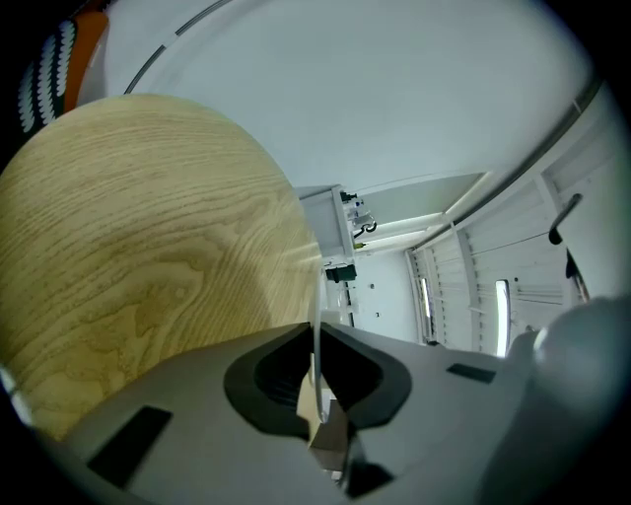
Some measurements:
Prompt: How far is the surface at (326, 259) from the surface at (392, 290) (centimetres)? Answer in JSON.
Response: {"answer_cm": 432.2}

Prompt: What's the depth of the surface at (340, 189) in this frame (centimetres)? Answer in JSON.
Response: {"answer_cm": 97.9}

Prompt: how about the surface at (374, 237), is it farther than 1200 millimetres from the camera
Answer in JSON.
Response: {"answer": true}

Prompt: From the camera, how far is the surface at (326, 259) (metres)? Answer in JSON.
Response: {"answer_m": 1.047}

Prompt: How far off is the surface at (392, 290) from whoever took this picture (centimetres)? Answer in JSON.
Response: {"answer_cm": 442.5}

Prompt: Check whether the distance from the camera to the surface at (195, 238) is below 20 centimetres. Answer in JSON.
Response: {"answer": true}

